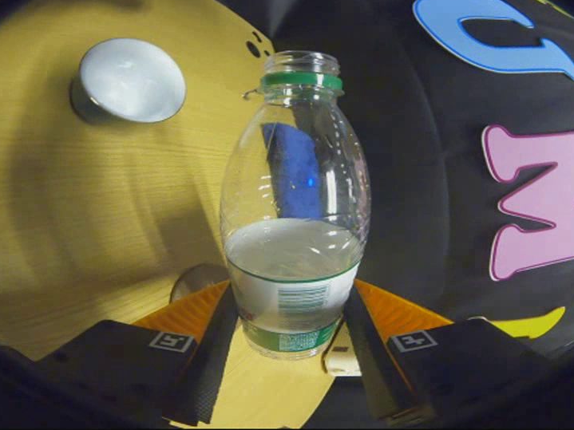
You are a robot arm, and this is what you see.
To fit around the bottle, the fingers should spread 0.06 m.
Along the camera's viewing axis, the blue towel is 0.09 m out.
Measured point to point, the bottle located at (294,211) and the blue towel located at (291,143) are 0.03 m apart.
